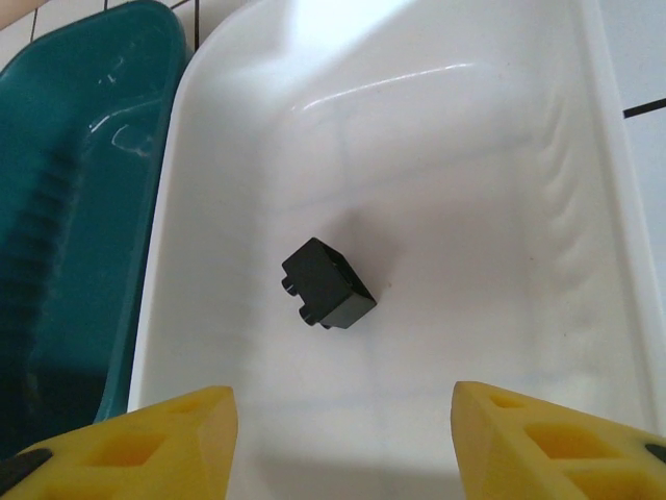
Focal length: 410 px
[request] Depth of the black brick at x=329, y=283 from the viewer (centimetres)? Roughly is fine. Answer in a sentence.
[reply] The distance from the camera to the black brick at x=329, y=283 is 17 cm.
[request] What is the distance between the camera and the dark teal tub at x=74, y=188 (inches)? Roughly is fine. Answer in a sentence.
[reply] Seen from the camera, the dark teal tub at x=74, y=188 lies at a depth of 12 in.
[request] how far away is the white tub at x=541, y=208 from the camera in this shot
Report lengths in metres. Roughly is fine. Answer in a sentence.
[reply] From where the picture was taken, the white tub at x=541, y=208 is about 0.17 m away.
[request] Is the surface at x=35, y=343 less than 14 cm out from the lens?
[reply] No
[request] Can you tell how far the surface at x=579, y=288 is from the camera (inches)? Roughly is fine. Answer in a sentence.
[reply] In this image, the depth of the surface at x=579, y=288 is roughly 6 in.
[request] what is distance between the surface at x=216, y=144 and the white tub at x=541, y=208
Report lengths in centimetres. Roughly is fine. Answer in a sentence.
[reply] The real-world distance between the surface at x=216, y=144 and the white tub at x=541, y=208 is approximately 15 cm.
